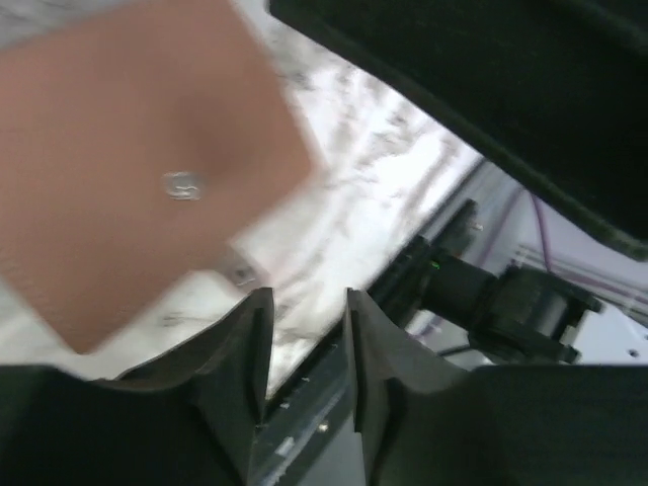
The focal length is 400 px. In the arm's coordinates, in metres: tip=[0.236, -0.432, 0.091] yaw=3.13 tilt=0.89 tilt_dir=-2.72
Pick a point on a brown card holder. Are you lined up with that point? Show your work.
Brown card holder: pixel (154, 90)
Where the gripper would land, going straight down: (251, 265)
Error right in the image: about -0.025 m
Error up in the image: about 0.073 m
Image right, in the arm's axes = (cos(yaw), sin(yaw)) = (cos(3.13), sin(3.13)) = (-1.000, 0.012)
Image up, in the arm's axes = (-sin(yaw), cos(yaw)) = (-0.012, -1.000)
Move = error right * image right + error up * image up = -0.025 * (-1.000, 0.012) + 0.073 * (-0.012, -1.000) = (0.024, -0.073) m
New position = tip + move = (0.236, -0.432) + (0.024, -0.073) = (0.260, -0.505) m
Distance to move = sqrt(0.024^2 + (-0.073)^2) = 0.077 m
Lined up (within 0.02 m)? 0.077 >= 0.02, so no
